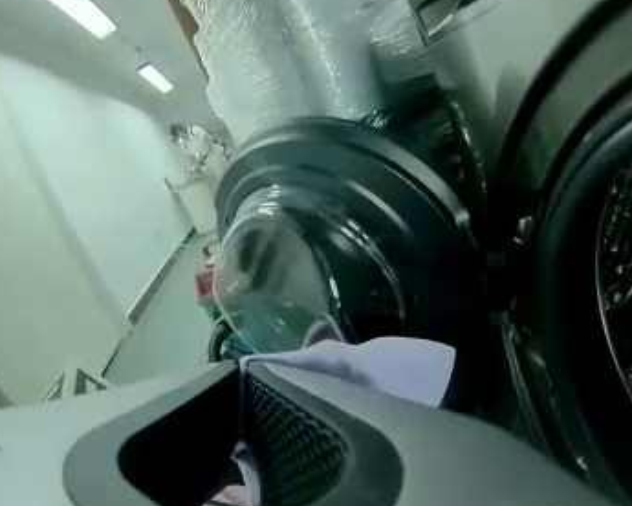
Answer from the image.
Between pixel (253, 270) and pixel (209, 57), the one lying at greater depth is pixel (209, 57).
Looking through the camera, pixel (41, 46) is about 46.3 inches away.
In camera coordinates, pixel (407, 120) has a depth of 16.2 inches.
Relative to the camera, pixel (94, 77) is deeper than pixel (266, 32) by 62.5 inches.
The segment joining pixel (41, 46) and pixel (17, 330) has a length of 91.5 inches.
As the crow flies, pixel (407, 120) to pixel (94, 77) is 130.7 inches.
